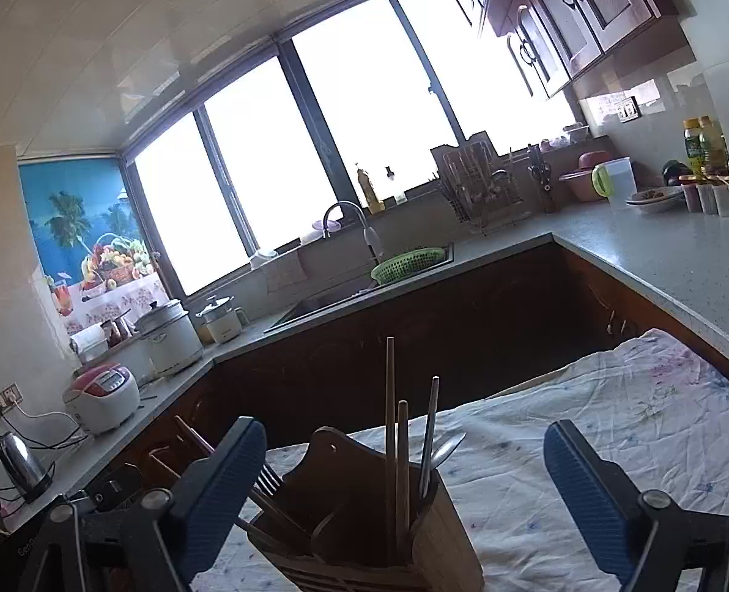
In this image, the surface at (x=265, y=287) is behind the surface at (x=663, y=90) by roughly 1.24 m.
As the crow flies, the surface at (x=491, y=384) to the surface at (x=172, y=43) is 2.21 m.
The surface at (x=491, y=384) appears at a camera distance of 1.31 m.
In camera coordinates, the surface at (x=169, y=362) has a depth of 1.55 m.
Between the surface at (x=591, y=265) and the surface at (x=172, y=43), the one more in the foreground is the surface at (x=591, y=265).
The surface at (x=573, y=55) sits 0.89 m from the camera.
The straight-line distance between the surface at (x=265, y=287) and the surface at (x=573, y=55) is 1.81 m.
